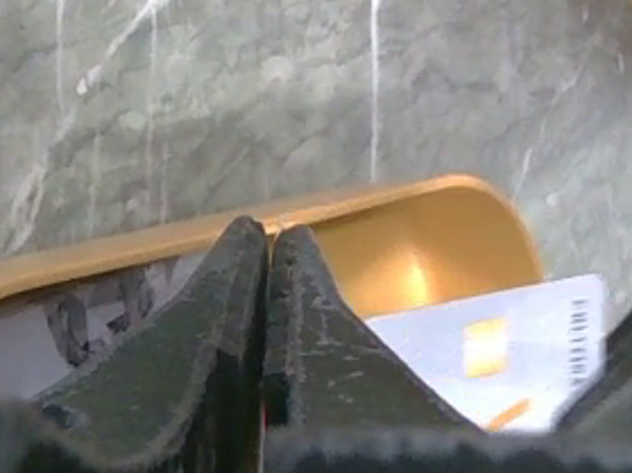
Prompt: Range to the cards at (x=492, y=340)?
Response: 187 millimetres.

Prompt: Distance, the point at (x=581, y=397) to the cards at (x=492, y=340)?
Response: 25 millimetres.

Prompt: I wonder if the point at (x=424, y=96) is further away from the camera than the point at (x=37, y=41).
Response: Yes.

